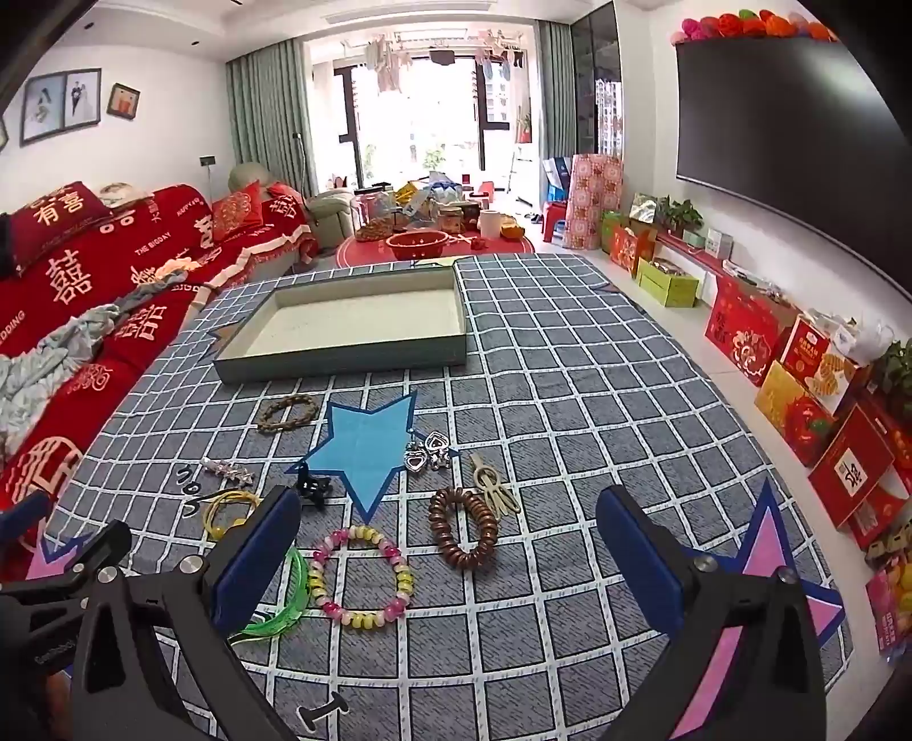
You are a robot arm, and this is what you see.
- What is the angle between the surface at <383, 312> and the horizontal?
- 2°.
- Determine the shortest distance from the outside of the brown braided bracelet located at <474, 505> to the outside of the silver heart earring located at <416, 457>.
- 32 millimeters.
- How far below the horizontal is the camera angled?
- 36°.
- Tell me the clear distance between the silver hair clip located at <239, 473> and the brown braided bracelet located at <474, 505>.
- 151 millimeters.
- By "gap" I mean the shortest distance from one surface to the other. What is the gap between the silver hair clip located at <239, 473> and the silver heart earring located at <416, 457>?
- 129 millimeters.
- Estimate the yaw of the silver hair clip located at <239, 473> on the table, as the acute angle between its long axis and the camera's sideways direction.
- 7°.
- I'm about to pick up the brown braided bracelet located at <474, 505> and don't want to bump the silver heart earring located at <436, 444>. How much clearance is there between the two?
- 31 millimeters.
